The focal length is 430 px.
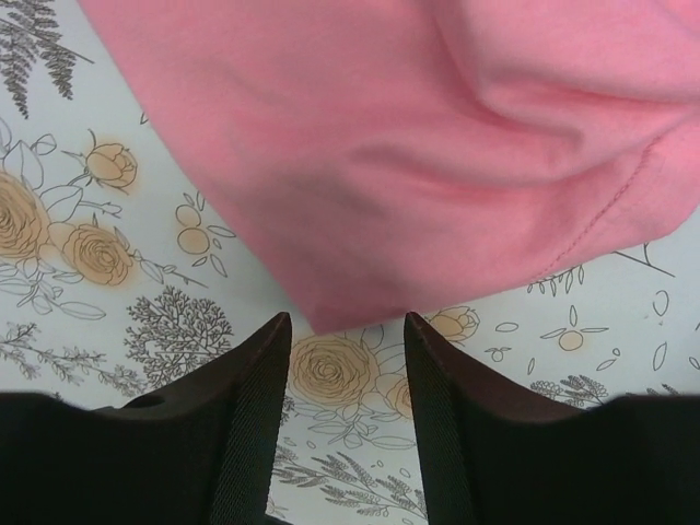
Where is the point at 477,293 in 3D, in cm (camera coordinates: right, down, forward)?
(4.7, 1.0, 15.9)

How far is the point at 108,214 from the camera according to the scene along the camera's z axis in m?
0.163

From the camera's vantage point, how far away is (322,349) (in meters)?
0.180

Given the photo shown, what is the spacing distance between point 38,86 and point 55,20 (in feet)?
0.076

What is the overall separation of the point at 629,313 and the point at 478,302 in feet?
0.182

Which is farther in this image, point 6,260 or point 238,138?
point 6,260

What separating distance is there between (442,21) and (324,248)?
8.2cm

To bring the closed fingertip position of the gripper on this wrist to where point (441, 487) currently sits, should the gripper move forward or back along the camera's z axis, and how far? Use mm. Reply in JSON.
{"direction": "back", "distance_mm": 59}

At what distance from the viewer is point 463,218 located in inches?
5.84

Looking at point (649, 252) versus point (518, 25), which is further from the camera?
point (649, 252)

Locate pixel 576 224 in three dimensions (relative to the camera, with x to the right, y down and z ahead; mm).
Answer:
(75, -14, 141)

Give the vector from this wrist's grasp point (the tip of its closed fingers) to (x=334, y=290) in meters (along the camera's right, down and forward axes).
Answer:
(-0.005, -0.010, 0.017)

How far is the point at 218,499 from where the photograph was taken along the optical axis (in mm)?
71

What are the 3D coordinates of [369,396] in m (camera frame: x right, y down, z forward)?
(0.008, 0.057, 0.189)

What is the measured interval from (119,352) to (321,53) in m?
0.154

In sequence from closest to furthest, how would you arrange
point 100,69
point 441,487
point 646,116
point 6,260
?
point 441,487 → point 646,116 → point 100,69 → point 6,260

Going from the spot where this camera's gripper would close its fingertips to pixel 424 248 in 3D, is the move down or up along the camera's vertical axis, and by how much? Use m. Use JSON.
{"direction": "up", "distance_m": 0.026}

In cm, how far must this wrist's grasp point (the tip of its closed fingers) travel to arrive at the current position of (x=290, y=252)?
3.5

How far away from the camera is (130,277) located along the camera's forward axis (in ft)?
0.572

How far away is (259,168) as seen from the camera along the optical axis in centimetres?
14.9

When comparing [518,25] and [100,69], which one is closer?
[518,25]

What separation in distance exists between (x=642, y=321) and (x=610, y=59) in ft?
0.327

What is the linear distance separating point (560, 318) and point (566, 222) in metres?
0.041

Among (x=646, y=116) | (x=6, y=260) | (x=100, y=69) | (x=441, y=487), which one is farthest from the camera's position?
(x=6, y=260)

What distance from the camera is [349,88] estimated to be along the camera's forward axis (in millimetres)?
135

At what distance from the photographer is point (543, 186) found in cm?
13.8

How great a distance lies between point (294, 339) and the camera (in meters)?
0.179
